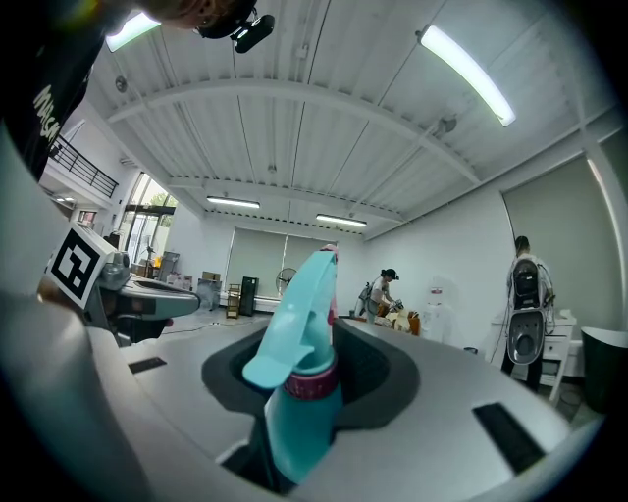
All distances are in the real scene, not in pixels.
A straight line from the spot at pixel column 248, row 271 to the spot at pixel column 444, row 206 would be 5.0 m long.
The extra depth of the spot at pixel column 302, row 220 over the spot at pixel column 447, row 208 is 2.2 m.
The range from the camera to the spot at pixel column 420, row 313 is 2.5 m.
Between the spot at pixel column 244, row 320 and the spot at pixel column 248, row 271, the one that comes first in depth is the spot at pixel column 244, row 320.
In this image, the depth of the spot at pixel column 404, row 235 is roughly 3.3 m.
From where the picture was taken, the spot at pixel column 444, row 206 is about 2.3 m away.
